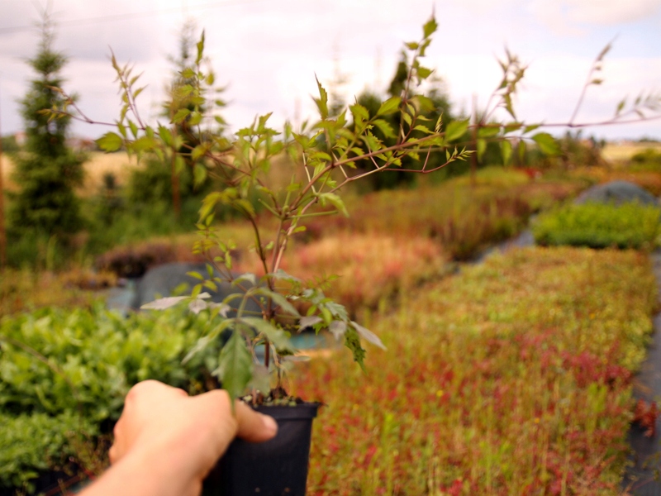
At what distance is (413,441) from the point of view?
2865 millimetres

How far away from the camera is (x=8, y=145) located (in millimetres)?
17391

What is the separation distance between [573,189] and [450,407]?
610 inches

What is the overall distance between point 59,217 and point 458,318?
8.04 metres

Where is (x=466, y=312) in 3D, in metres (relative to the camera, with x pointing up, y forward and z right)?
(-0.64, 5.31, 1.36)

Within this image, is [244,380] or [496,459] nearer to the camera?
[244,380]

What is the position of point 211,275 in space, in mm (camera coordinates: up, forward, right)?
(-69, 1313, -296)

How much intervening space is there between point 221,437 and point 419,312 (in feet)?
15.3

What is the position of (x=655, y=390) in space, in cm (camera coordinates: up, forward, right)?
(-109, 407, 250)

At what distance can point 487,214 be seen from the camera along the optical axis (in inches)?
437

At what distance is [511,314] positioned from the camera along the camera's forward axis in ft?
16.7

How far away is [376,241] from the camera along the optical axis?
820 cm

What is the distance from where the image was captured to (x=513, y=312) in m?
5.17

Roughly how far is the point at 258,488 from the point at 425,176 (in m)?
17.1

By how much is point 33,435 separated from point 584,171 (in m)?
25.8

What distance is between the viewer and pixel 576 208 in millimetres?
9953

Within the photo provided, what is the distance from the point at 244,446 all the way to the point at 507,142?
821 millimetres

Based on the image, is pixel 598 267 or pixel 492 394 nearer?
pixel 492 394

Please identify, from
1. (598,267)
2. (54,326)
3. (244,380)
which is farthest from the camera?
(598,267)

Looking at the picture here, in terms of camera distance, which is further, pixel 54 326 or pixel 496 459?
pixel 54 326

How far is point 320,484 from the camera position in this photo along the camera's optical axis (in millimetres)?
2465

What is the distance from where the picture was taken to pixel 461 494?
245 cm

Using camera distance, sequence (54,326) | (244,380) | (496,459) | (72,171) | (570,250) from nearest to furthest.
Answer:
(244,380) → (496,459) → (54,326) → (570,250) → (72,171)
